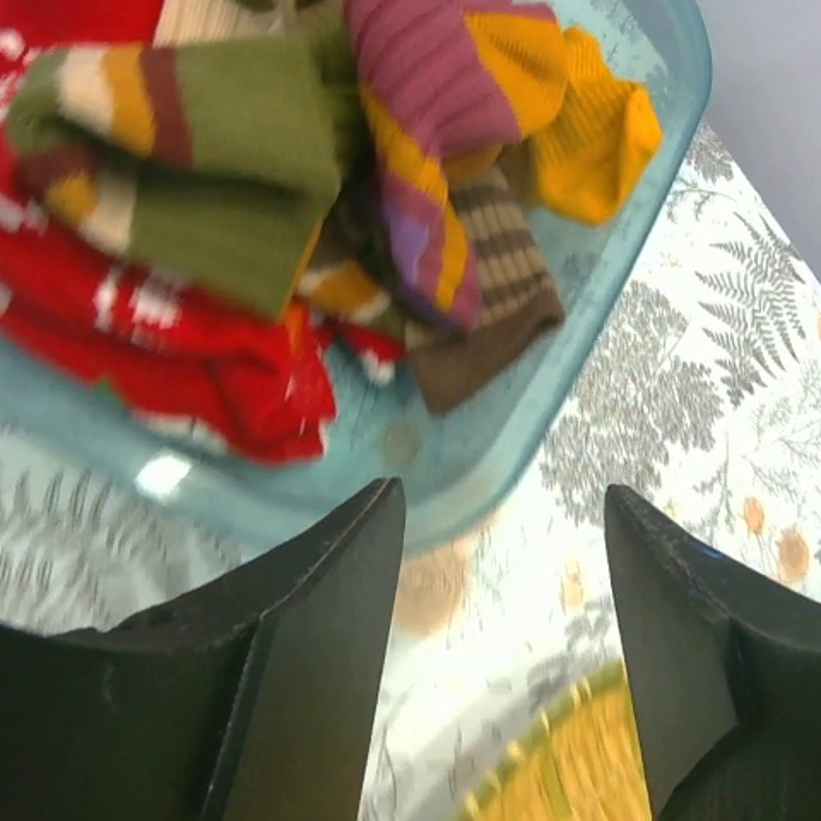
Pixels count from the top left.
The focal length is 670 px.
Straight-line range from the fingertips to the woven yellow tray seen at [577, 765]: 18cm.
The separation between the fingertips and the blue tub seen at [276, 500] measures 14cm.
